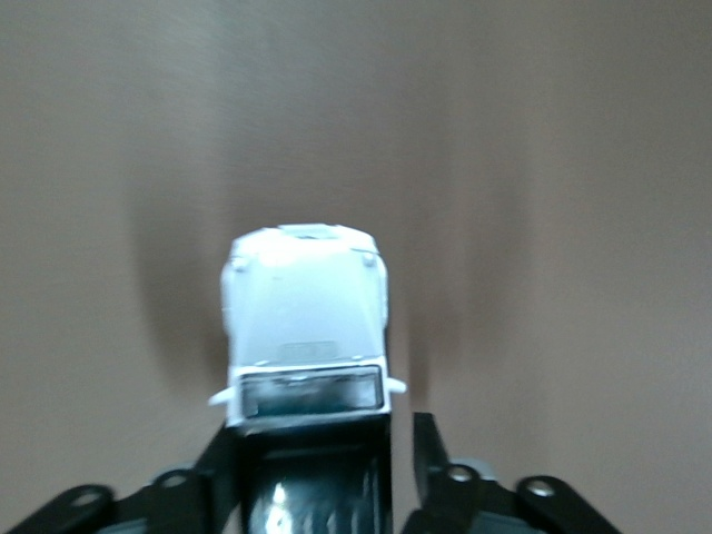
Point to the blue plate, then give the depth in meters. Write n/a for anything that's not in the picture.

n/a

